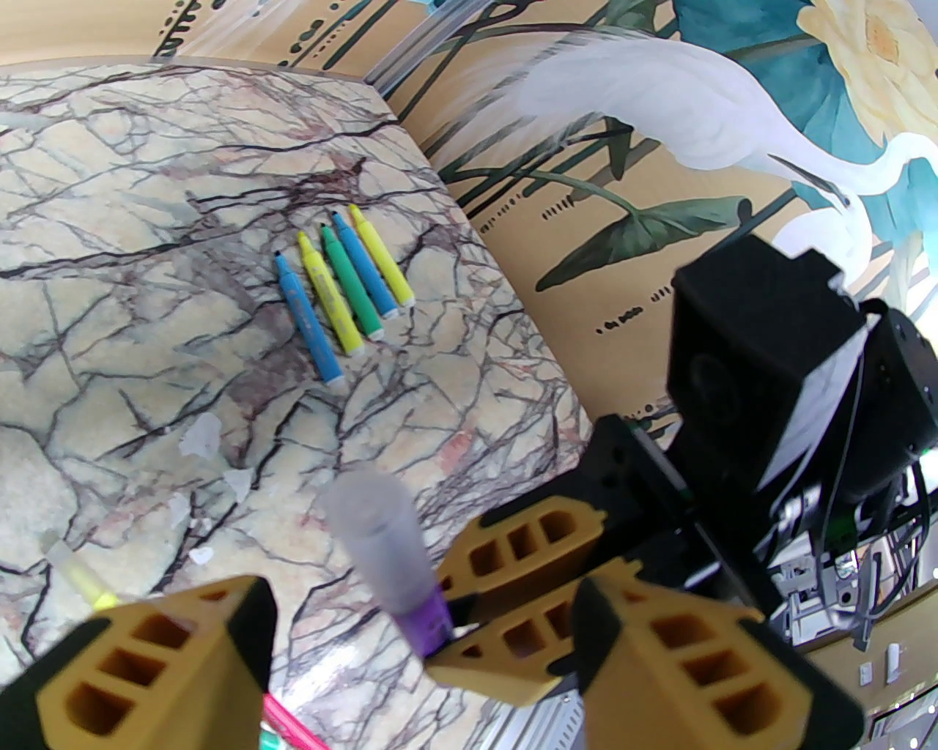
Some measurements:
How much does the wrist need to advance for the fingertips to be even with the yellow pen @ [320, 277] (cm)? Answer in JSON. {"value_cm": 33.1}
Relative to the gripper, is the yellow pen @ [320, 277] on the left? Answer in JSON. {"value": true}
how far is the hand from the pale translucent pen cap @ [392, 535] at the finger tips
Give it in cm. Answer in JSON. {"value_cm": 2.5}
